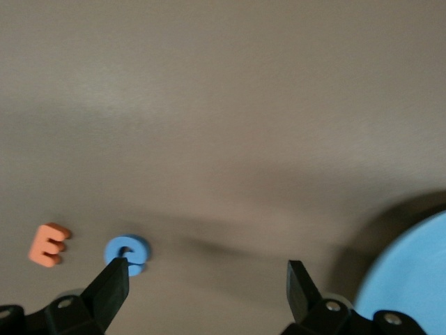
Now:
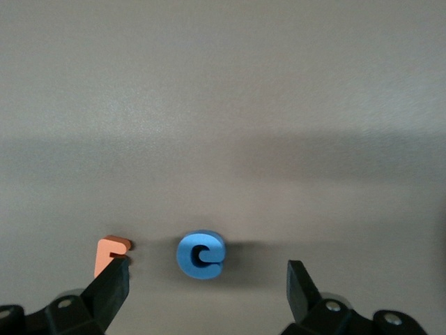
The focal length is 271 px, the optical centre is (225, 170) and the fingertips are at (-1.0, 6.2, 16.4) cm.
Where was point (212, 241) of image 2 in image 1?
[138, 245]
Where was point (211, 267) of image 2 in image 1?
[132, 267]
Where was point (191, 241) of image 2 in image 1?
[120, 242]
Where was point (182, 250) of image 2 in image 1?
[111, 248]
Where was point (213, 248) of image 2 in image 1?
[137, 252]
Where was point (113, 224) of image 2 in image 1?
[58, 212]
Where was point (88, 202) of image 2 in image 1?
[38, 189]
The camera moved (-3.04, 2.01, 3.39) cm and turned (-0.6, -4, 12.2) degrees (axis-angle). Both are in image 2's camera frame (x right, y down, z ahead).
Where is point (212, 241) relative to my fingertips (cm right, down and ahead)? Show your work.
Match in image 1: (138, 245)
Lens distortion: small
Without the rotation = (138, 245) rotated by (0.6, 4, -12.2) degrees = (176, 255)
Disparity in x = 176 - 212 = -36 px
Pixels from centre = 176 - 225 = -49 px
Depth = (focal length * move right - pixels from centre * move ahead) / disparity = (271 * (-3.04) - (-49) * 3.39) / (-36) = (-823.84 - (-166.11)) / (-36) = -657.73 / (-36) = 18.3 cm
Right of the camera = (x - centre x) * depth / focal length = (212 - 225) * 18.3 / 271 = -0.9 cm
Down from the camera = (y - centre y) * depth / focal length = (241 - 170) * 18.3 / 271 = 4.8 cm
Offset = (right, down, depth) - fingertips = (-0.9, 4.8, 18.3) - (-1.0, 6.2, 16.4) = (0.1, -1.4, 1.9) cm
Between the fingers? no
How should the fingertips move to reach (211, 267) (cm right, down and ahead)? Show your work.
Match in image 1: (132, 267)
Lens distortion: small
Without the rotation = (132, 267) rotated by (0.6, 4, -12.2) degrees = (174, 277)
Disparity in x = 174 - 211 = -37 px
Pixels from centre = 174 - 225 = -51 px
Depth = (focal length * move right - pixels from centre * move ahead) / disparity = (271 * (-3.04) - (-51) * 3.39) / (-37) = (-823.84 - (-172.89)) / (-37) = -650.95 / (-37) = 17.6 cm
Right of the camera = (x - centre x) * depth / focal length = (211 - 225) * 17.6 / 271 = -0.9 cm
Down from the camera = (y - centre y) * depth / focal length = (267 - 170) * 17.6 / 271 = 6.3 cm
Offset = (right, down, depth) - fingertips = (-0.9, 6.3, 17.6) - (-1.0, 6.2, 16.4) = (0.1, 0.1, 1.2) cm
Between the fingers? maybe
